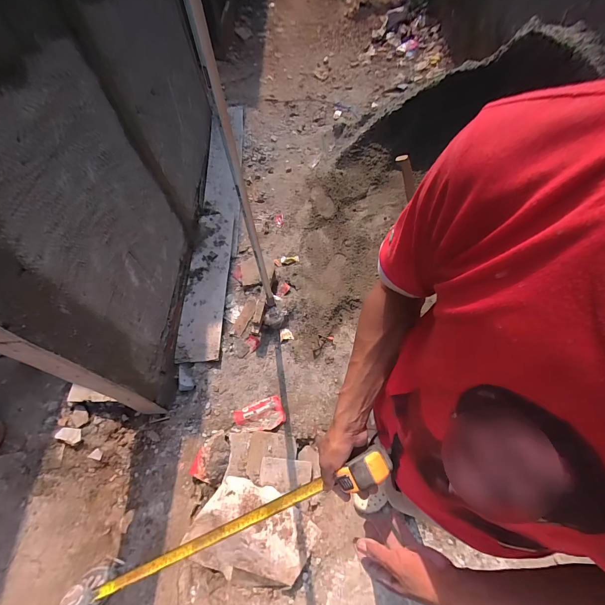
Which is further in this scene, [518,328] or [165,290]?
[165,290]

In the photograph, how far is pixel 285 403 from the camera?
1.355 metres

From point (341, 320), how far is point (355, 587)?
0.975 m

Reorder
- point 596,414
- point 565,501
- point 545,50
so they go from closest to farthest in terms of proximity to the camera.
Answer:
point 596,414
point 565,501
point 545,50

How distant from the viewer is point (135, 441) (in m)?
1.258

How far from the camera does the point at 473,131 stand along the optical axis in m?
0.209

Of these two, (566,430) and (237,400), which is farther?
(237,400)

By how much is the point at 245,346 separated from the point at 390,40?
6.789 feet

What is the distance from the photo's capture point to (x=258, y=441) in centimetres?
127.9

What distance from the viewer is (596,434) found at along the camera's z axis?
18.0 centimetres

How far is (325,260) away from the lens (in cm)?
160.9

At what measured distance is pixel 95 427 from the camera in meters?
1.230

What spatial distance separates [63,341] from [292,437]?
89.3cm

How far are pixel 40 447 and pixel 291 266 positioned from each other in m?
1.290

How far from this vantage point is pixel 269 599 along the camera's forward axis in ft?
3.383

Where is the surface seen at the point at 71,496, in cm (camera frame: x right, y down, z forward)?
(-85.1, 71.6, 110.9)

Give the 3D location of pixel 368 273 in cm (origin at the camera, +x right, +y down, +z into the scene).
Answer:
(34.0, -14.5, 156.5)

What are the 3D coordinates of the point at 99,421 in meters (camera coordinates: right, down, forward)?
(-0.836, 0.491, 1.241)

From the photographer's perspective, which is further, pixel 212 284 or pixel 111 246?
pixel 212 284

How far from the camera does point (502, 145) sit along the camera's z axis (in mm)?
192

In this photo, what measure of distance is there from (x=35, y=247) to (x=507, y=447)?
41.45 inches

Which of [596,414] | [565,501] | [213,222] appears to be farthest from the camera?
[213,222]

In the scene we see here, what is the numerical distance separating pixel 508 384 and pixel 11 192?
103.9 cm
